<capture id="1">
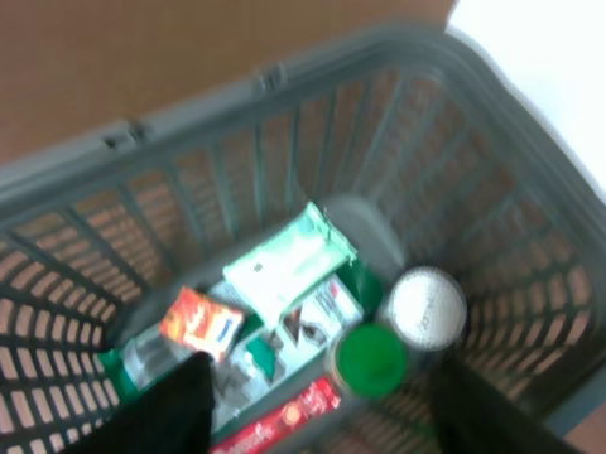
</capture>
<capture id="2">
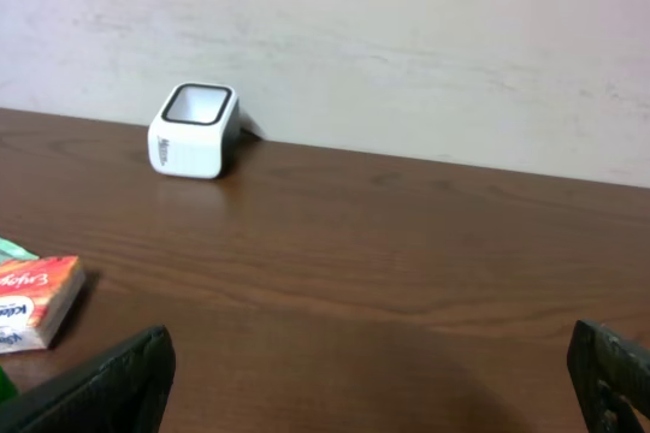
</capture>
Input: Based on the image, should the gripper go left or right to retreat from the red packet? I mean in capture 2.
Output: right
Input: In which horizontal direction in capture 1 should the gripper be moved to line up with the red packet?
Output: left
